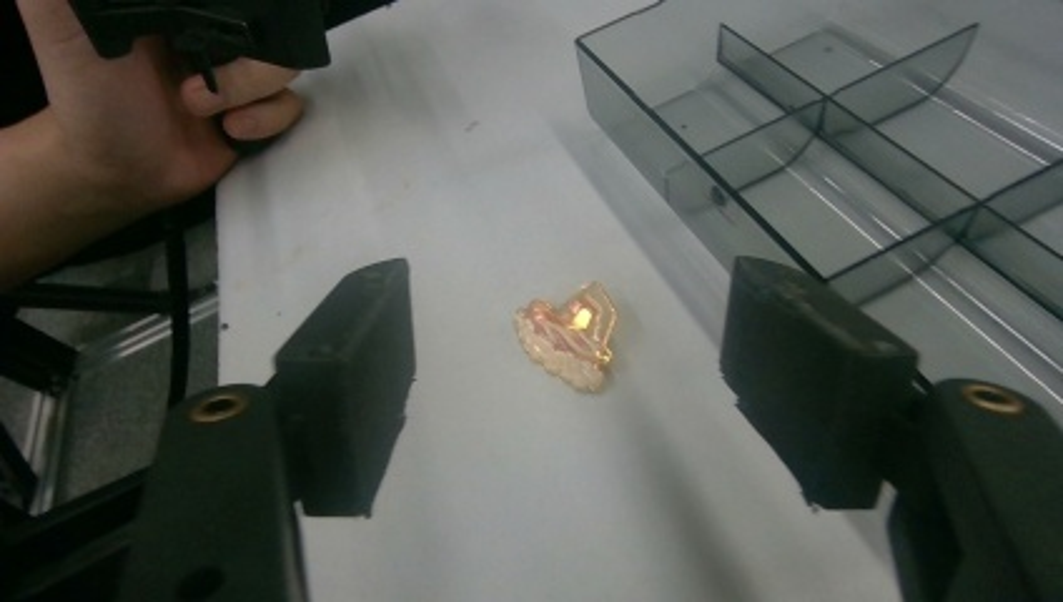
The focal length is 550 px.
Q: Am I right that the small gold-coloured ornament is wider than 1 cm? (Y/N)
A: Y
Q: depth of the small gold-coloured ornament
[centimetres] Tell me briefly.
A: Roughly 17.3 cm from the viewpoint.
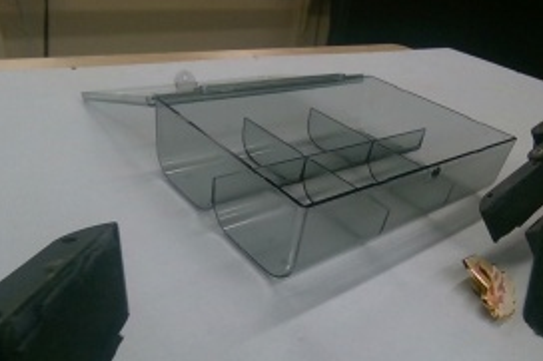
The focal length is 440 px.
Q: depth of the small gold-coloured ornament
[centimetres] Tell me briefly.
A: Roughly 20.3 cm from the viewpoint.
